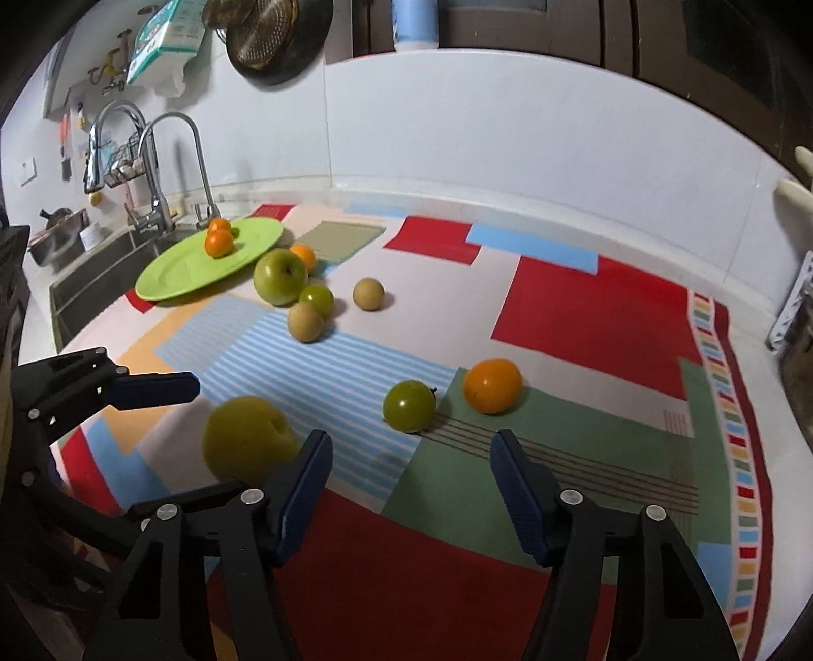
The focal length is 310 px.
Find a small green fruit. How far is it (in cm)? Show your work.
Pixel: (409, 406)
Edges: (399, 430), (420, 381)
Size in the image = √((420 - 399)² + (430 - 381)²) = 53 px
True size ≈ 2.9 cm
Distance from the camera = focal length · true size / size in the image = 310 · 2.9 / 53 = 17.0 cm
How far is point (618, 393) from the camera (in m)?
0.19
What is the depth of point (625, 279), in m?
0.28
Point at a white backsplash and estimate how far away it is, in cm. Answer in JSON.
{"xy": [508, 143], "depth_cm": 29.7}
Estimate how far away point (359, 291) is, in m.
0.24
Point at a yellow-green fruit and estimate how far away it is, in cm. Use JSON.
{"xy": [248, 440], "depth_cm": 11.8}
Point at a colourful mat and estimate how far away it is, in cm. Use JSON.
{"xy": [585, 316], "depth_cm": 25.0}
